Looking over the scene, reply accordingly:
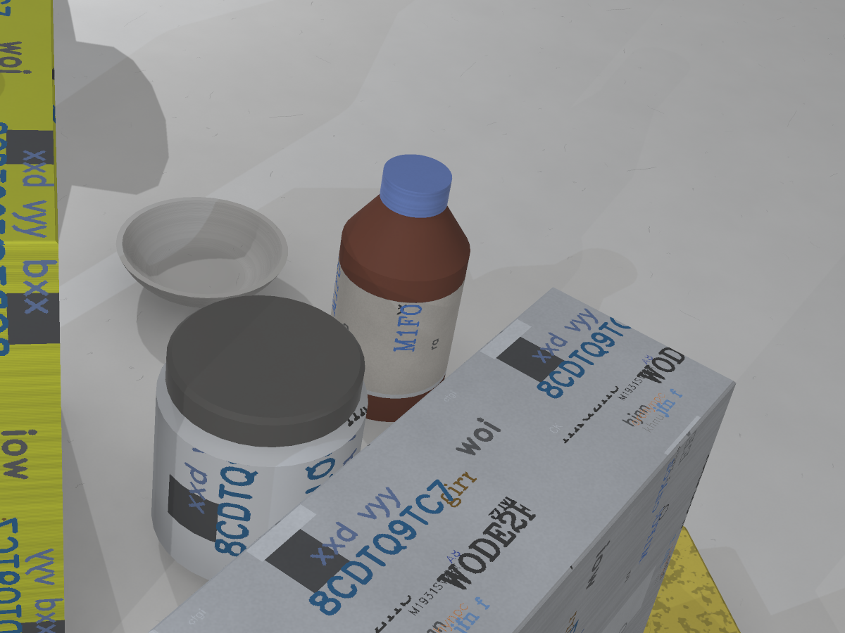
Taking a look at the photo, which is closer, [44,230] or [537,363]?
[537,363]

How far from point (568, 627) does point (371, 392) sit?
0.320 metres

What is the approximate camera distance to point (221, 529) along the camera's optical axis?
0.553 meters

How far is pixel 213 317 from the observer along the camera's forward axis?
0.562m

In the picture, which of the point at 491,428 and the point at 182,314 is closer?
the point at 491,428

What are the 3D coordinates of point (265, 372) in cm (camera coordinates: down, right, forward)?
(2.1, -5.9, 54.1)

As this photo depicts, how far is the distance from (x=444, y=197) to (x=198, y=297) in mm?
143

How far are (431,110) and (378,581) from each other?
0.619 m

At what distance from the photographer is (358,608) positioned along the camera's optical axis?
0.302 metres

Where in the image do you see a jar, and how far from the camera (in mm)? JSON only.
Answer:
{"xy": [250, 423], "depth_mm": 521}

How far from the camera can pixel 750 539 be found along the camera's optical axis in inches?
25.30

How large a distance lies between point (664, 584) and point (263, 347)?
0.606 feet

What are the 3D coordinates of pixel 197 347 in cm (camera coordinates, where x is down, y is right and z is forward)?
(1.2, -8.6, 54.7)

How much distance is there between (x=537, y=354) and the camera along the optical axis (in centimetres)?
37.8

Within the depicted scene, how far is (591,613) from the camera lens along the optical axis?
14.25 inches

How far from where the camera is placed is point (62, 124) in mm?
827

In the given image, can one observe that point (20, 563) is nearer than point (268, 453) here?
Yes

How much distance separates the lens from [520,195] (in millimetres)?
838
